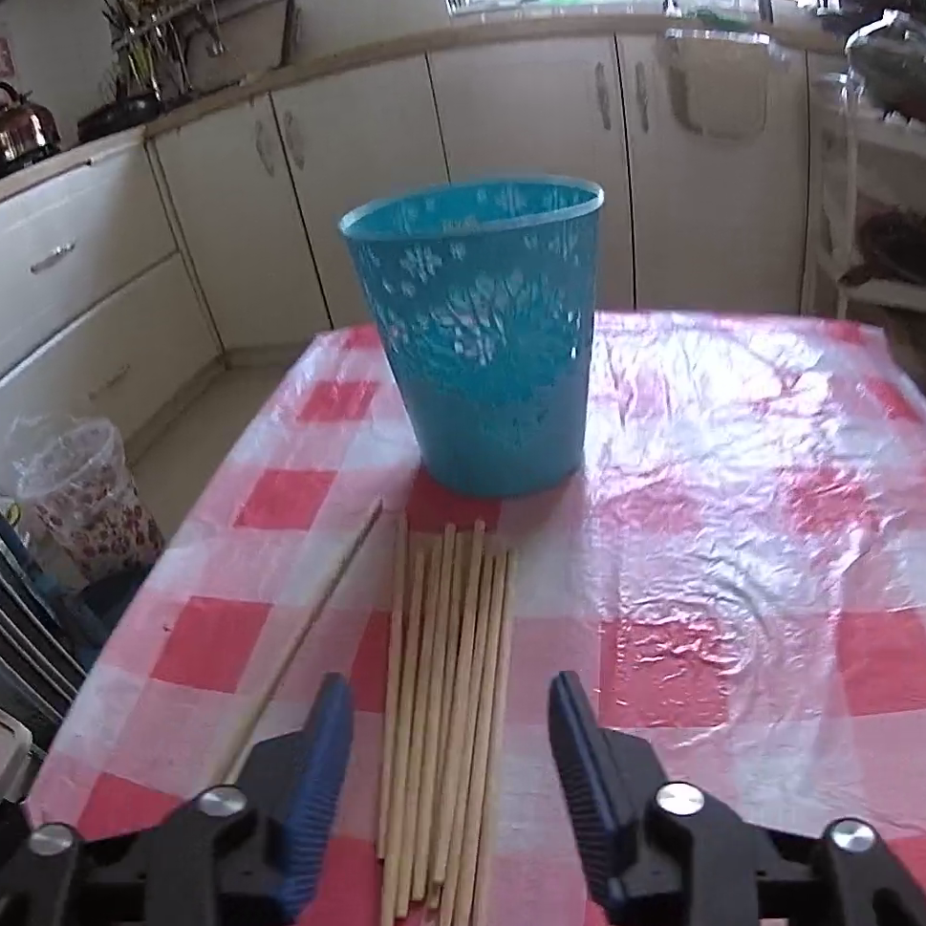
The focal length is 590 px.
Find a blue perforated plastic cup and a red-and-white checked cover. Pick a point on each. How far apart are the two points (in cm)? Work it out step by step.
Blue perforated plastic cup: at (476, 274), depth ≈ 23.4 cm
Red-and-white checked cover: at (778, 576), depth ≈ 26.0 cm
Gap across the image ≈ 20.1 cm
Depth gap = 26.0 - 23.4 = 2.6 cm
Straight-line distance = sqrt(gap across the image^2 + depth gap^2) = sqrt(20.1^2 + 2.6^2) = 20.3 cm
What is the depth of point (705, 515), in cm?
30.0
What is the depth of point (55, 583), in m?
0.644
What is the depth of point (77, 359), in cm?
107.0
